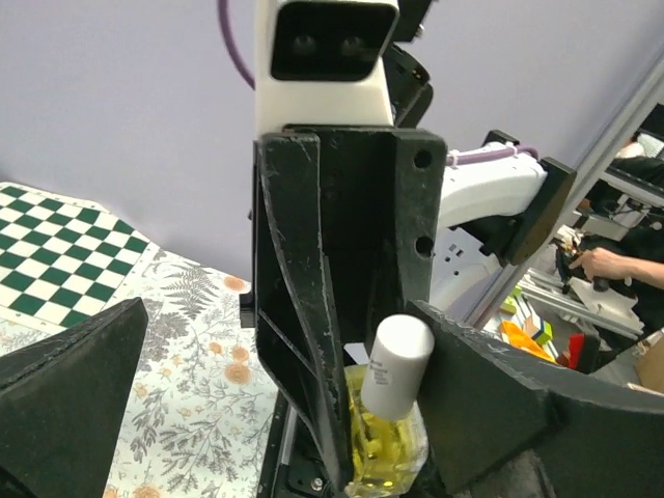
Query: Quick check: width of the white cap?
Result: 14 mm.
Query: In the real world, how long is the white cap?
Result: 32 mm.
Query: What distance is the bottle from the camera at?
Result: 137 mm.
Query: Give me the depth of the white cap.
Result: 121 mm.
